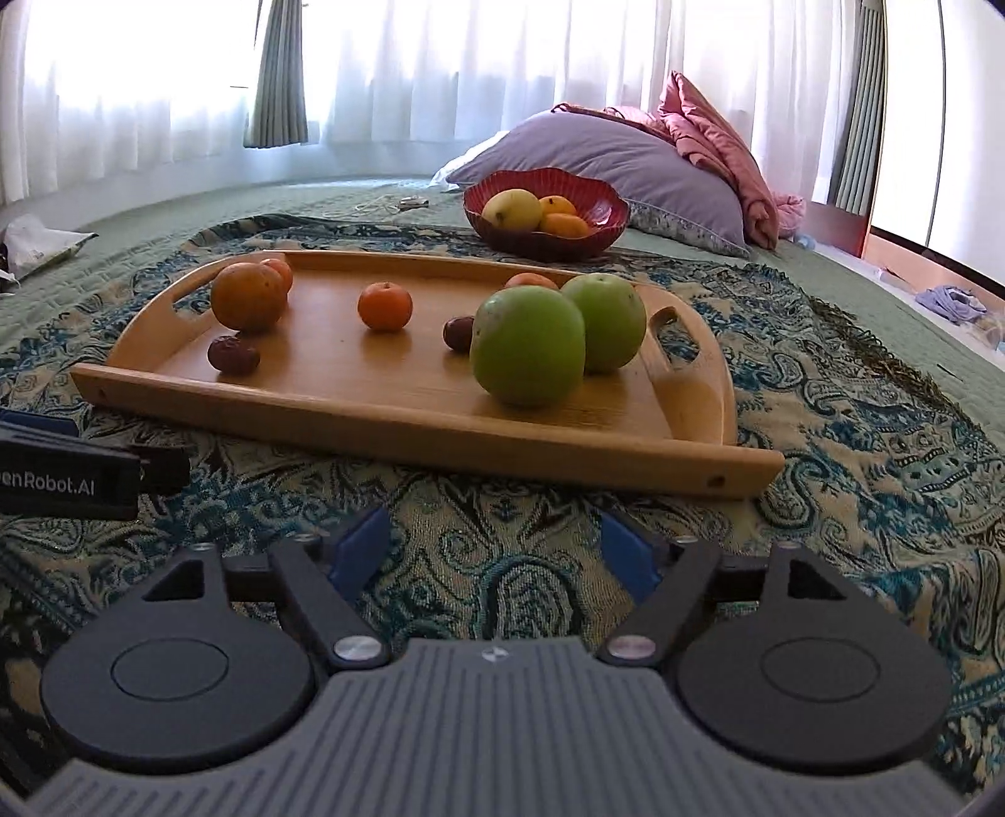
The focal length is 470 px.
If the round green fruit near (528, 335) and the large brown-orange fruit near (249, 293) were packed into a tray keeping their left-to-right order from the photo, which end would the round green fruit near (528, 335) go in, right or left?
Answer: right
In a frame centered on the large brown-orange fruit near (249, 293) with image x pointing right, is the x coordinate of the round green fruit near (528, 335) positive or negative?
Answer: positive
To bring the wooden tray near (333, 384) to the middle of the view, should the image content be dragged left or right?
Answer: right
